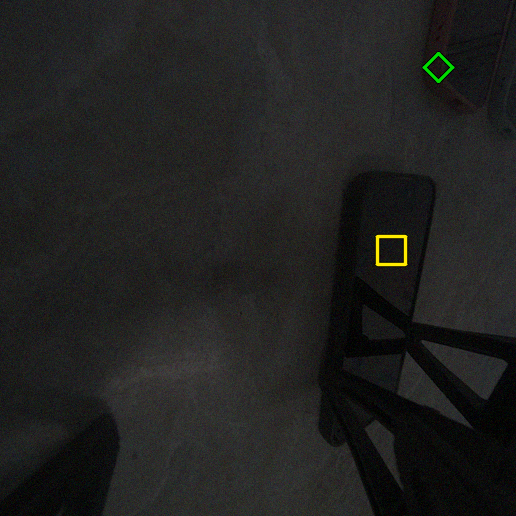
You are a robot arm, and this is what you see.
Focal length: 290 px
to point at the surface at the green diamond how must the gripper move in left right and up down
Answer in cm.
Right: 10.1 cm, up: 10.7 cm
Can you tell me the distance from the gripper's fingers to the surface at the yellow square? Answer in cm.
11.6 cm
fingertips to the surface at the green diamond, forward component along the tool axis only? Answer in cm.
12.0 cm
